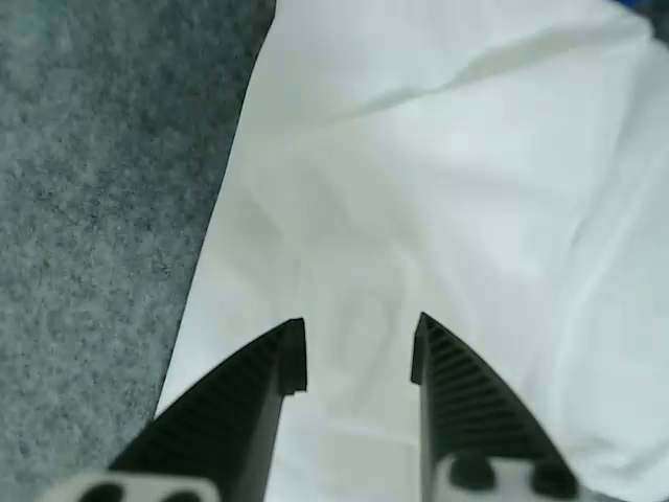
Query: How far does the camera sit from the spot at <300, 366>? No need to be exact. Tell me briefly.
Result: The camera sees the spot at <300, 366> at a depth of 12 centimetres.
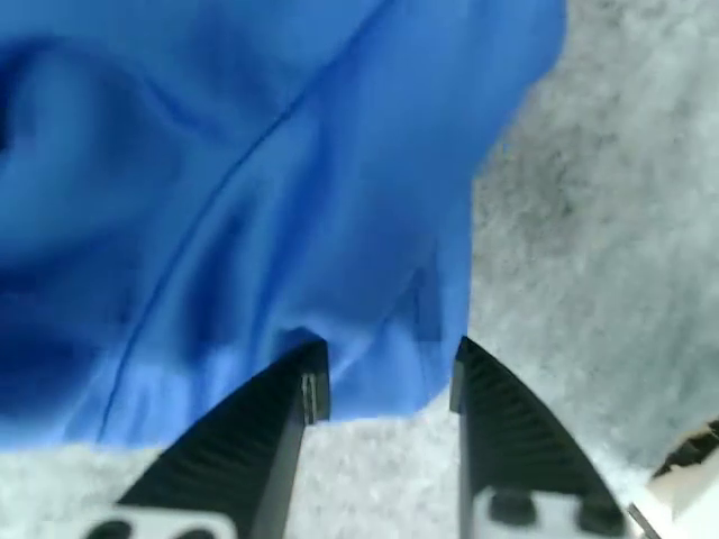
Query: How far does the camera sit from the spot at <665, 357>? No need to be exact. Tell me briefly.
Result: The camera sees the spot at <665, 357> at a depth of 17 centimetres.
